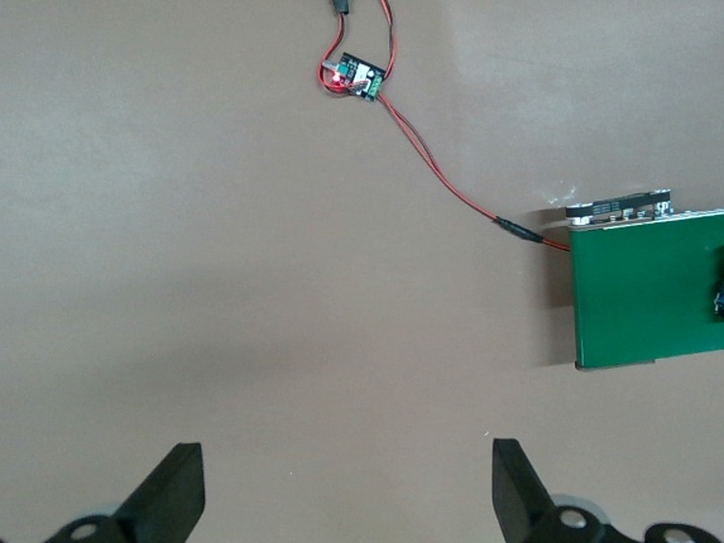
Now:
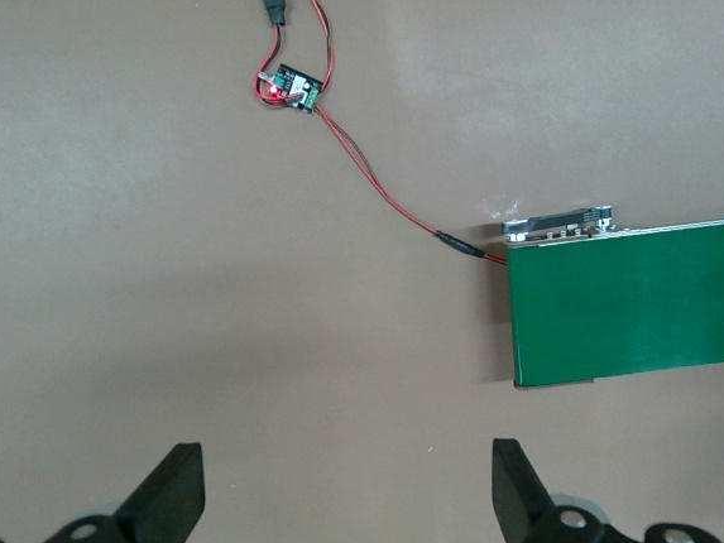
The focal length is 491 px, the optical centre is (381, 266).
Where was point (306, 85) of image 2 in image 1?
[370, 73]
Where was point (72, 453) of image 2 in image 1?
[132, 443]
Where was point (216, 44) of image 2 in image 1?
[280, 34]
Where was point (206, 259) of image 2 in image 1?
[267, 247]
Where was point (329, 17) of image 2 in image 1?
[392, 5]
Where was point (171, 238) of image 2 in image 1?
[232, 226]
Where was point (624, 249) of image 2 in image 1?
[686, 231]
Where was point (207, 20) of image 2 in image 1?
[271, 10]
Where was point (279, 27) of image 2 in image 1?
[343, 15]
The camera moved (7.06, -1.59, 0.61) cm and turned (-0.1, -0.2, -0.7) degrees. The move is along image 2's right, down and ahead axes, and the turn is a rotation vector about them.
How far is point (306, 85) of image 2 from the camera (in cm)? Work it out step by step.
Match in image 1: (370, 73)
Lens distortion: small
Corrected for the turn = (370, 73) rotated by (0.1, 0.2, 0.7) degrees = (374, 72)
Parallax in x = 374 - 306 = 68 px
Pixels from centre = 374 - 381 = -7 px
Depth = (focal length * move right - pixels from centre * move ahead) / parallax = (491 * 7.06 - (-7) * 0.61) / 68 = (3466.46 - (-4.27)) / 68 = 3470.73 / 68 = 51.0 cm
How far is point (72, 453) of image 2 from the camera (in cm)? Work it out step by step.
Match in image 1: (132, 443)
Lens distortion: small
Corrected for the turn = (132, 443) rotated by (0.1, 0.2, 0.7) degrees = (132, 439)
Parallax in x = 132 - 72 = 60 px
Pixels from centre = 132 - 381 = -249 px
Depth = (focal length * move right - pixels from centre * move ahead) / parallax = (491 * 7.06 - (-249) * 0.61) / 60 = (3466.46 - (-151.89)) / 60 = 3618.35 / 60 = 60.3 cm
